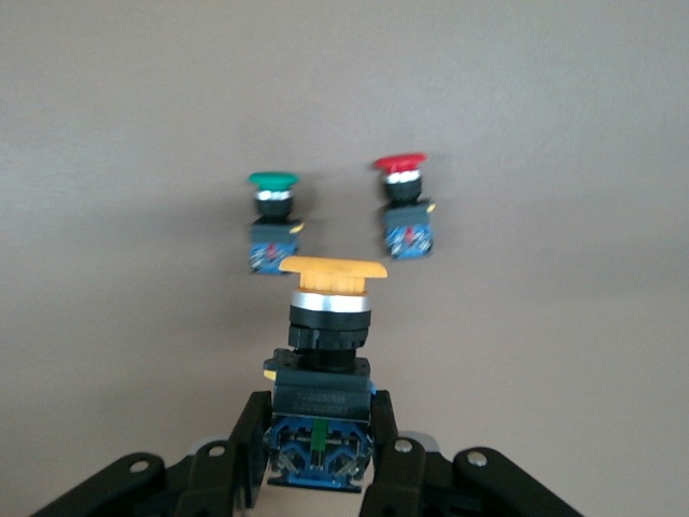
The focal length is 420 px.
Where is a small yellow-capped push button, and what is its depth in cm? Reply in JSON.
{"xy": [324, 275], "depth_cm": 15.3}
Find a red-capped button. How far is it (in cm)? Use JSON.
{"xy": [401, 162], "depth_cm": 30.8}
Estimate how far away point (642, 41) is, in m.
0.30
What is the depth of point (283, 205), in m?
0.32
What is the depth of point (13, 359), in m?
0.39
